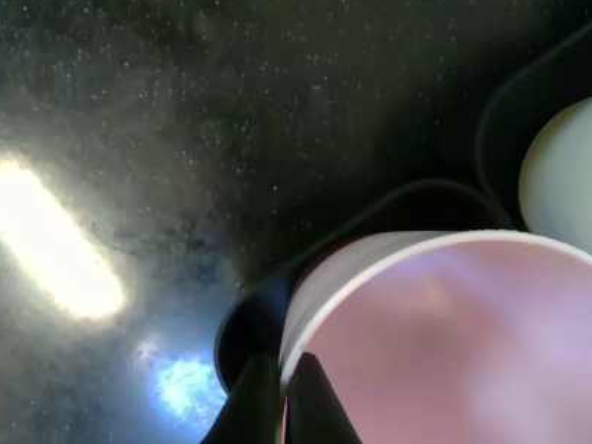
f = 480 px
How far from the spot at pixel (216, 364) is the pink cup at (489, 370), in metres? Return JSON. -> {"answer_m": 0.088}
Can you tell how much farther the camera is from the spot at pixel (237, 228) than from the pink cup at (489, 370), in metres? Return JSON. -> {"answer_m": 0.033}
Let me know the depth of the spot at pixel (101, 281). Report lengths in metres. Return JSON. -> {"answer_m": 0.156}
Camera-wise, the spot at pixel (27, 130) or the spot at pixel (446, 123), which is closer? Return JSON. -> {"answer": "spot at pixel (27, 130)"}
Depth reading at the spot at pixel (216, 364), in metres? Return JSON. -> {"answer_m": 0.166}
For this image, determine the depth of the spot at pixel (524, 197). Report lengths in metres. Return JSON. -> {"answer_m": 0.171}
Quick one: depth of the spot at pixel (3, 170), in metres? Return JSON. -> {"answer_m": 0.147}
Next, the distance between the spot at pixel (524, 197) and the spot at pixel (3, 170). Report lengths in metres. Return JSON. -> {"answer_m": 0.174}
